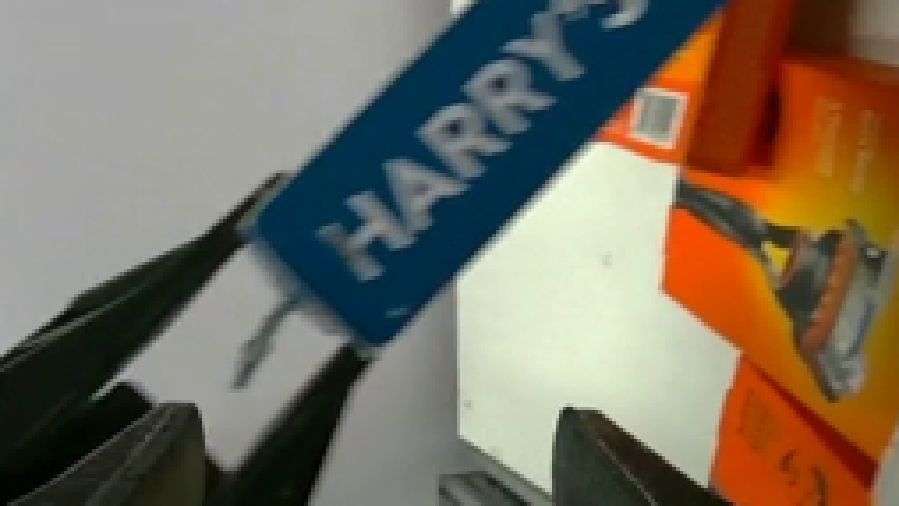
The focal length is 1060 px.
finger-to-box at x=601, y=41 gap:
86 mm
